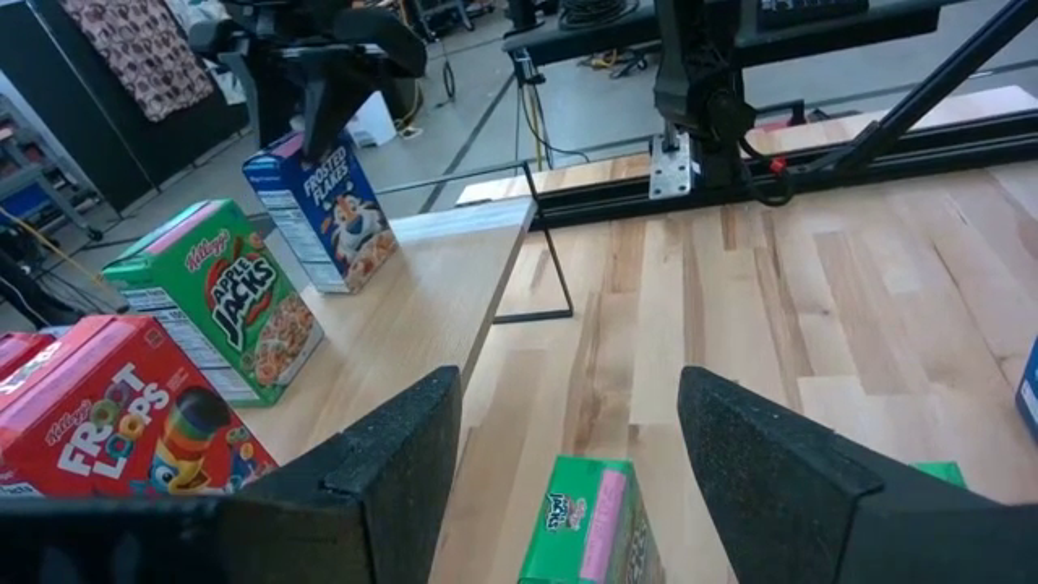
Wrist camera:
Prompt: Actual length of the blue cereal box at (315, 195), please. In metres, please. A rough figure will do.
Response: about 0.13 metres

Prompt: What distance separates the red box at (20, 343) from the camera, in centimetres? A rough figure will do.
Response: about 24 centimetres

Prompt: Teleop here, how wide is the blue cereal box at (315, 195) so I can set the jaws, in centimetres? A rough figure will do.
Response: about 8 centimetres

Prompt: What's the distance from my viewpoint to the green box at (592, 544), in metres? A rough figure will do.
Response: about 0.24 metres

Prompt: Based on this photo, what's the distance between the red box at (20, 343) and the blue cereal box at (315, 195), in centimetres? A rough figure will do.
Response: about 20 centimetres

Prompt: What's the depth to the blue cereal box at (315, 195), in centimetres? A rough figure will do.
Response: about 40 centimetres

